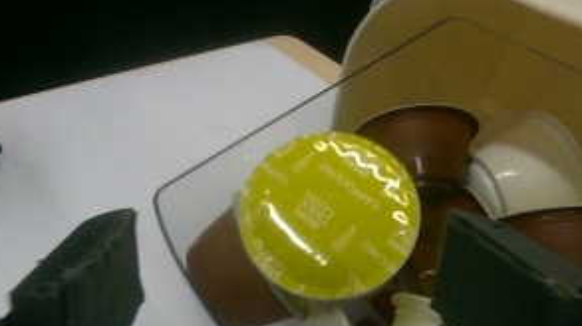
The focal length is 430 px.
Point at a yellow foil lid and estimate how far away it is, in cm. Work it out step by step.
Pixel: (328, 199)
Edges: (269, 276), (390, 156)
Size in pixels = sqrt((390 - 269)^2 + (276 - 156)^2) = 170 px
Real size: about 5.2 cm
Depth = focal length * real size / size in pixels = 430 * 5.2 / 170 = 13.2 cm
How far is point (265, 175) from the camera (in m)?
0.136
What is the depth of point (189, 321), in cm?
27.0
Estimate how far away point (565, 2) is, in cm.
11.3
